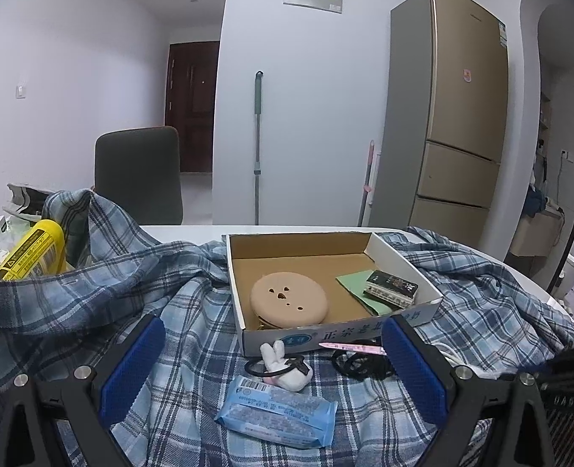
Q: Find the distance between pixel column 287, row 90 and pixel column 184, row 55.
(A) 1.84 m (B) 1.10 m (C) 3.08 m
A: (C)
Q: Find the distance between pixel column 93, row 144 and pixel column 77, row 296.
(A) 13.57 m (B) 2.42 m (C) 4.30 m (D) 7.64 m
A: (B)
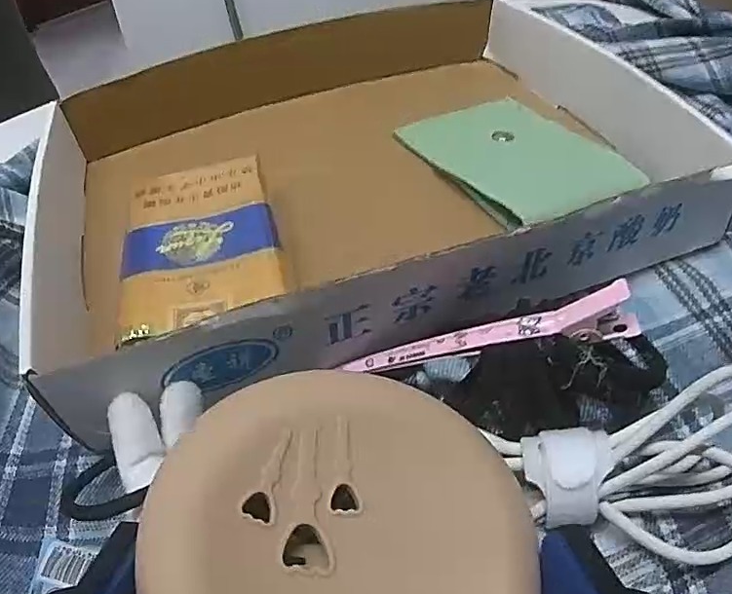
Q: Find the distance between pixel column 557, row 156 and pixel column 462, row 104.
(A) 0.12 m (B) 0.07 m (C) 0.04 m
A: (B)
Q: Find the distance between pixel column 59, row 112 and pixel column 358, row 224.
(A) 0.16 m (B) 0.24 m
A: (A)
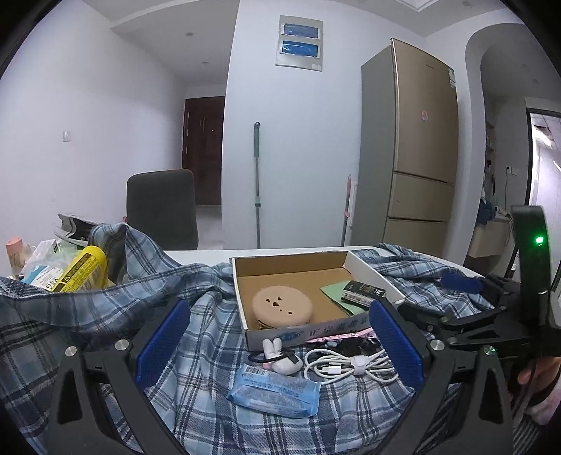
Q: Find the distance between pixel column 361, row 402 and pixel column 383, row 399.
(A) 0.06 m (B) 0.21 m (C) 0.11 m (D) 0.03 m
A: (D)
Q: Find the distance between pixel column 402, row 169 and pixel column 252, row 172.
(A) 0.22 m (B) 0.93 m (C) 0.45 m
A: (B)
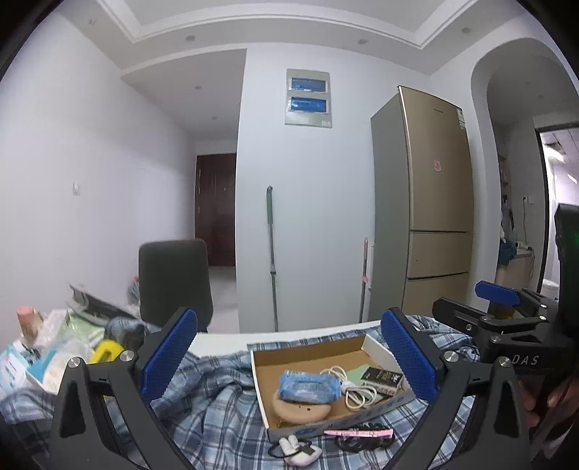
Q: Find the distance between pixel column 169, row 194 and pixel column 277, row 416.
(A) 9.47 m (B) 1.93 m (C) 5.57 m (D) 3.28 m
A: (D)
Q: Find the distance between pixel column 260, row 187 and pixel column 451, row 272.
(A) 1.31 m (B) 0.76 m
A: (A)
